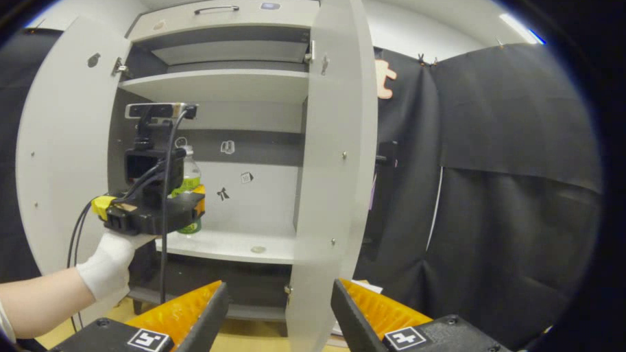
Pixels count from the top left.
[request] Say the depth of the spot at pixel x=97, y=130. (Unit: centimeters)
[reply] about 29.6 centimeters
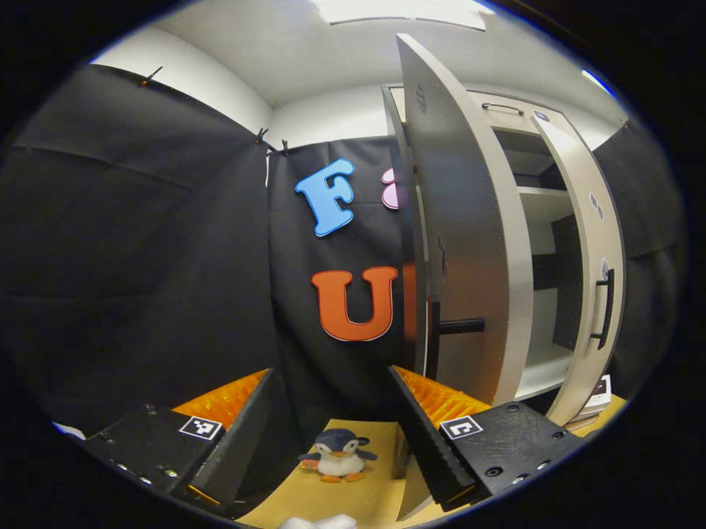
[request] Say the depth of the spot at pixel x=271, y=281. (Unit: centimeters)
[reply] about 91.5 centimeters
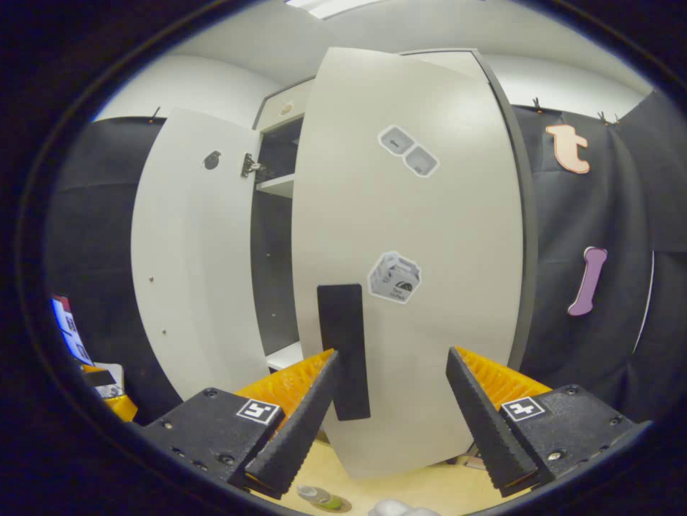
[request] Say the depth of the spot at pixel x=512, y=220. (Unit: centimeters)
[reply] about 20.3 centimeters
